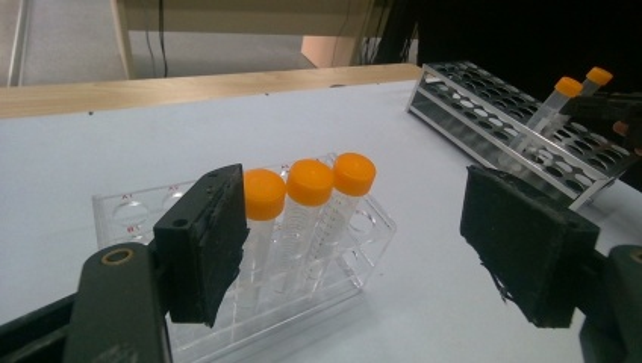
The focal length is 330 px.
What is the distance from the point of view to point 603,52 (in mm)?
849

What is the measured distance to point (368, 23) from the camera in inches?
68.18

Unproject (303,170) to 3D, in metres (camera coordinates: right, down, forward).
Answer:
(-0.008, -0.005, 0.147)

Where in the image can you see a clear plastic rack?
[138, 212]

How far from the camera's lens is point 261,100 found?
1.380 feet

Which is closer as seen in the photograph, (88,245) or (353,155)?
(353,155)

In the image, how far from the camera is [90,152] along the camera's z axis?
29.4cm

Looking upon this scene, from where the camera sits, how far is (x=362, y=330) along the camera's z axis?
22.5 cm

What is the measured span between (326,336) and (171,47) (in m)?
2.240

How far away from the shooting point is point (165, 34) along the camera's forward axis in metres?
2.158

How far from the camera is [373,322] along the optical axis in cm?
23.1

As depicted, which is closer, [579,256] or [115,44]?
[579,256]

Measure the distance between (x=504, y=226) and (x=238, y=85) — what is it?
457mm

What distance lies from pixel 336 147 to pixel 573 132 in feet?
0.895

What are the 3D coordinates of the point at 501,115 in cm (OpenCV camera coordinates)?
(20.3, -7.4, 36.7)

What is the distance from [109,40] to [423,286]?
7.665 feet

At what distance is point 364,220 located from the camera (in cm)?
20.3

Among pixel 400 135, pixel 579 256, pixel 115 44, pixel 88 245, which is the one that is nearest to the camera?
pixel 579 256
